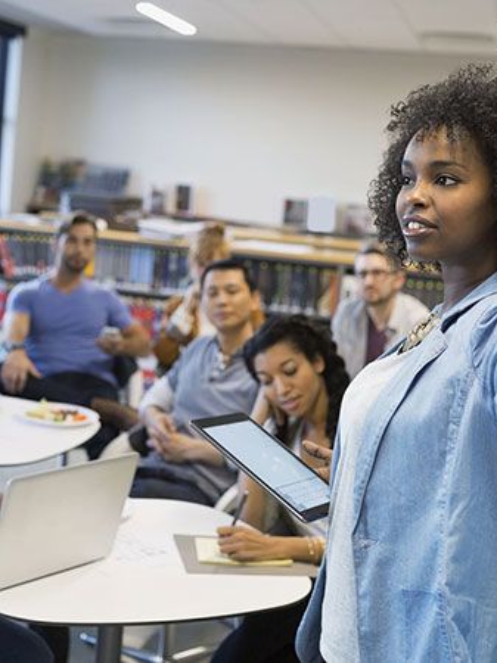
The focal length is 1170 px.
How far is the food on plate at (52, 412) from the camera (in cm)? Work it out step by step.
Endpoints: (26, 410), (87, 421)
Actual size ≈ 22.3 cm
Size in pixels = √((87 - 26)² + (421 - 410)²) = 62 px
Depth = focal length × actual size / size in pixels = 1170 × 22.3 / 62 = 420.8 cm
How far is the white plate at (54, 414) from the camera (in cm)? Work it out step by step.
Endpoints: (21, 410), (99, 421)
Actual size ≈ 27.7 cm
Size in pixels = √((99 - 21)² + (421 - 410)²) = 79 px
Depth = focal length × actual size / size in pixels = 1170 × 27.7 / 79 = 410.2 cm
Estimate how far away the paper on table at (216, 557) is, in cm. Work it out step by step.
Endpoints: (195, 554), (293, 561)
Actual size ≈ 22.8 cm
Size in pixels = √((293 - 195)² + (561 - 554)²) = 98 px
Depth = focal length × actual size / size in pixels = 1170 × 22.8 / 98 = 272.2 cm
